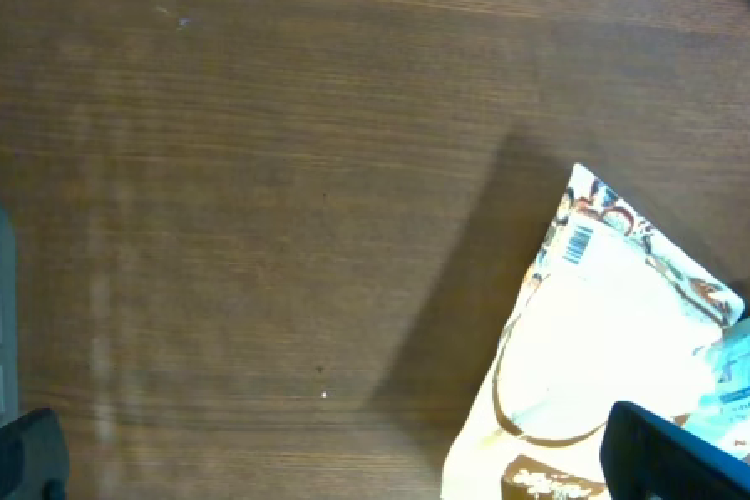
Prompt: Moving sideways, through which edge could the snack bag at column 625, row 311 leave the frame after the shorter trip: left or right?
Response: right

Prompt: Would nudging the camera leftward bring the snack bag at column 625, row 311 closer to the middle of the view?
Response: no

